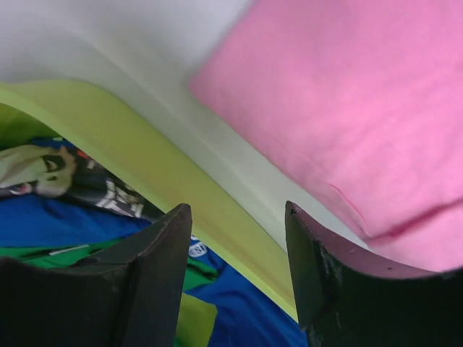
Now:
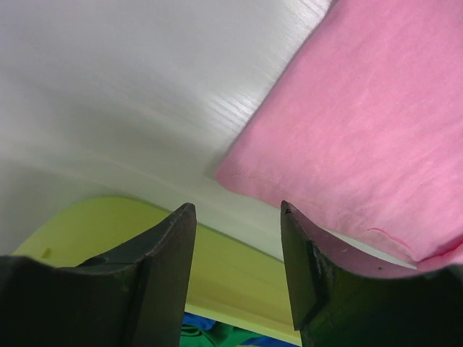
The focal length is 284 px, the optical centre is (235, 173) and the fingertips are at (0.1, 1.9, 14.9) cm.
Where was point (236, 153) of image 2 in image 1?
[211, 65]
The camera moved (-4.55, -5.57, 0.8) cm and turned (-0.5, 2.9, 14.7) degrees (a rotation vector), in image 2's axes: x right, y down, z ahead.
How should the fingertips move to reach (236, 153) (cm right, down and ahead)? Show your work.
Same point in image 1: (211, 65)
Lens distortion: small
Without the rotation = (211, 65) rotated by (0.5, -2.9, -14.7) degrees = (169, 73)
Shift in y = 73 − 153 = -80 px
Pixels from centre = 73 − 173 = -100 px
Depth = (focal length × move down − pixels from centre × move ahead) / shift = (284 × (-5.57) − (-100) × 0.8) / (-80) = (-1581.88 − (-80)) / (-80) = -1501.88 / (-80) = 18.8 cm
Right of the camera = (x − centre x) × depth / focal length = (236 − 235) × 18.8 / 284 = 0.1 cm
Down from the camera = (y − centre y) × depth / focal length = (153 − 173) × 18.8 / 284 = -1.3 cm
Offset = (right, down, depth) − fingertips = (0.1, -1.3, 18.8) − (0.1, 1.9, 14.9) = (0.0, -3.2, 3.9) cm
Between the fingers? no
